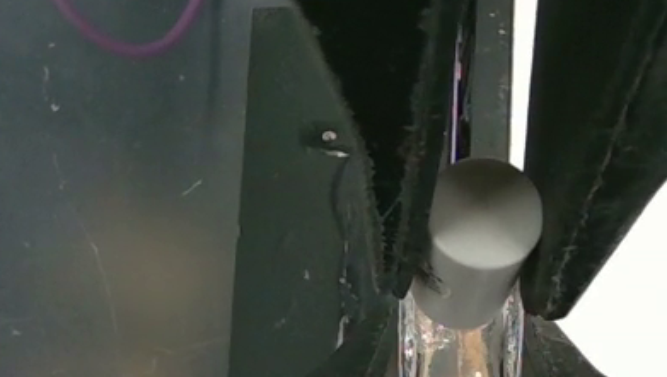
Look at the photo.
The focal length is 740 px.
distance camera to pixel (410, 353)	11.9 cm
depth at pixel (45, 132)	53.9 cm
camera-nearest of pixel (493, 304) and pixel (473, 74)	Pixel (493, 304)
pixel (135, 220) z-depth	50.7 cm
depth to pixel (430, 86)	6.6 cm
